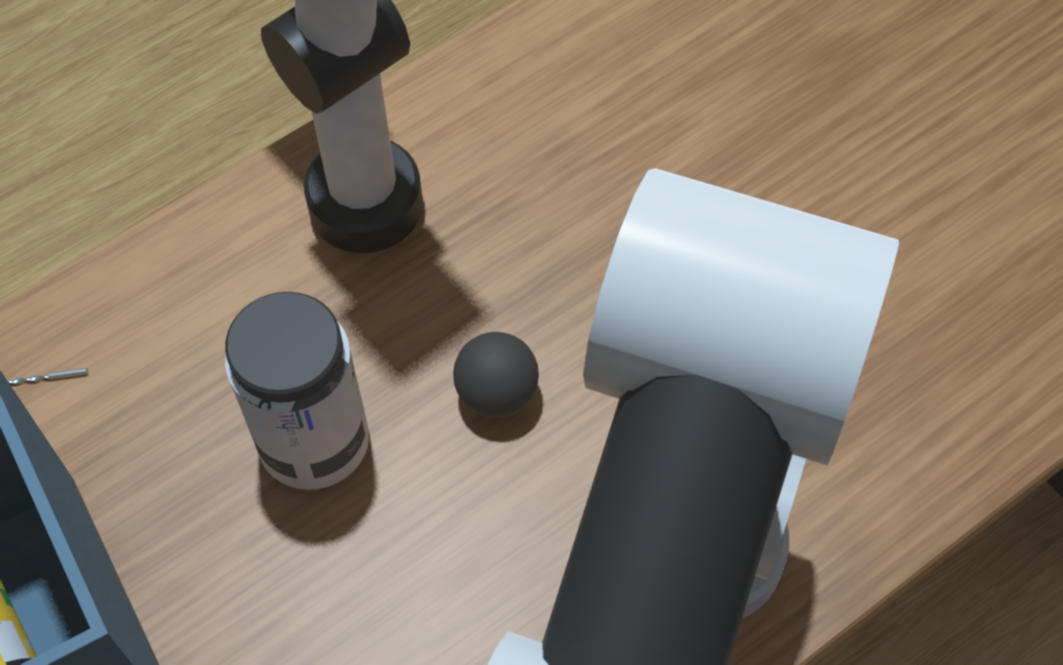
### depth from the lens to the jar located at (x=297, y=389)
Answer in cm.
91.2 cm.

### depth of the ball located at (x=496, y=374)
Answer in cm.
101.4 cm.

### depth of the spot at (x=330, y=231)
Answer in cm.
110.2 cm.

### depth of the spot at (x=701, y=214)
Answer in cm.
48.8 cm.

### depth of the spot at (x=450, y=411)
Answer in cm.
106.1 cm.

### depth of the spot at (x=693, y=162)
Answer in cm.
115.5 cm.

